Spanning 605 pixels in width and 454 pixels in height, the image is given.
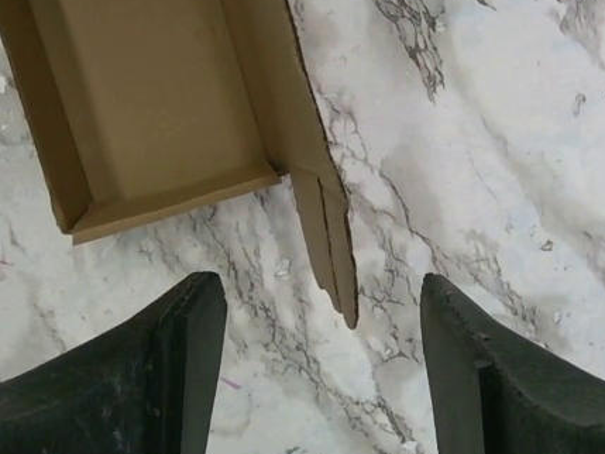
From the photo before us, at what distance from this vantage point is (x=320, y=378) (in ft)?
1.071

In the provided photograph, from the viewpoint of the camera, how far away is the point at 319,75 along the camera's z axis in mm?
306

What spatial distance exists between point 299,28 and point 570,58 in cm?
14.6

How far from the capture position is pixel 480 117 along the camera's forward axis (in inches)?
12.46

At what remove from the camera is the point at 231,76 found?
300 millimetres

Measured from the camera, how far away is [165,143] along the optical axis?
0.301 meters

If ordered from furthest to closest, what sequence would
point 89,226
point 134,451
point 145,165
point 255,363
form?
1. point 255,363
2. point 145,165
3. point 89,226
4. point 134,451

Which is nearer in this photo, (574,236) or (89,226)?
(89,226)

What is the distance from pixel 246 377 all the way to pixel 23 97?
0.558ft

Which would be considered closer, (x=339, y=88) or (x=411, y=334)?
(x=339, y=88)

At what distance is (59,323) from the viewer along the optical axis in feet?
1.014

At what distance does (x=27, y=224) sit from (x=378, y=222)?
0.565 feet

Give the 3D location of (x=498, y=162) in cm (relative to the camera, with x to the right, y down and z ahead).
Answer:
(10.5, -3.4, 32.1)

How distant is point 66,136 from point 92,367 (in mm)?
225

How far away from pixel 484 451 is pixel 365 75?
0.829 feet

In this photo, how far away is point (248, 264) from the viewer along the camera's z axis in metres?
0.315

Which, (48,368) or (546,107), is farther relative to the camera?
(546,107)

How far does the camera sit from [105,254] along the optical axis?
0.308m

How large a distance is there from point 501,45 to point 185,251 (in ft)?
0.639

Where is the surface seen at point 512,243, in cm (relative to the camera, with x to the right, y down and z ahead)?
(11.5, 0.9, 32.7)

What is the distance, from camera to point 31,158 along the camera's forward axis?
29.8 centimetres

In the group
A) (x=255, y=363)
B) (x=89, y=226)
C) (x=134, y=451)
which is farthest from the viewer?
(x=255, y=363)

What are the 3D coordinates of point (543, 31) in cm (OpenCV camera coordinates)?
(12.8, -10.4, 31.4)
